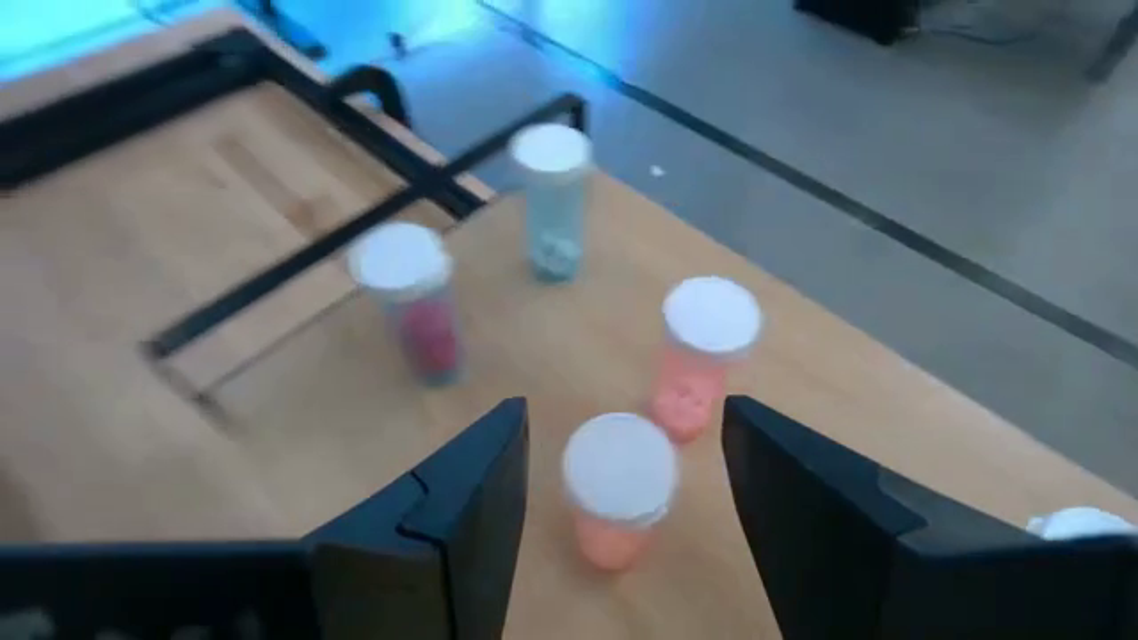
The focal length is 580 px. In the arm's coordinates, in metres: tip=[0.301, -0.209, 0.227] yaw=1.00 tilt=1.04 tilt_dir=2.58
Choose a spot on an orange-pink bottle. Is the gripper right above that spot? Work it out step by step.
Orange-pink bottle: pixel (617, 461)
Going straight down, the gripper lands at: (627, 480)
Offset right in the picture ≈ -0.003 m
Offset up in the picture ≈ 0.004 m
Picture right, in the arm's axes = (cos(yaw), sin(yaw)) = (cos(1.00), sin(1.00)) = (0.540, 0.841)
Picture up, in the arm's axes = (-sin(yaw), cos(yaw)) = (-0.841, 0.540)
Move = offset right * picture right + offset up * picture up = -0.003 * (0.540, 0.841) + 0.004 * (-0.841, 0.540) = (-0.005, 0.000) m
Target = tip + move = (0.301, -0.209) + (-0.005, 0.000) = (0.296, -0.209) m
Distance to move = sqrt((-0.005)^2 + 0.000^2) = 0.005 m
Lined up (within 0.02 m)? 0.005 < 0.02, so yes
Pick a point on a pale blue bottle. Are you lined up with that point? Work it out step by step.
Pale blue bottle: pixel (552, 148)
Going straight down, the gripper lands at: (627, 480)
Offset right in the picture ≈ -0.022 m
Offset up in the picture ≈ 0.120 m
Picture right, in the arm's axes = (cos(yaw), sin(yaw)) = (cos(1.00), sin(1.00)) = (0.540, 0.841)
Picture up, in the arm's axes = (-sin(yaw), cos(yaw)) = (-0.841, 0.540)
Move = offset right * picture right + offset up * picture up = -0.022 * (0.540, 0.841) + 0.120 * (-0.841, 0.540) = (-0.113, 0.046) m
Target = tip + move = (0.301, -0.209) + (-0.113, 0.046) = (0.188, -0.163) m
Distance to move = sqrt((-0.113)^2 + 0.046^2) = 0.122 m
Lined up (within 0.02 m)? 0.122 >= 0.02, so no
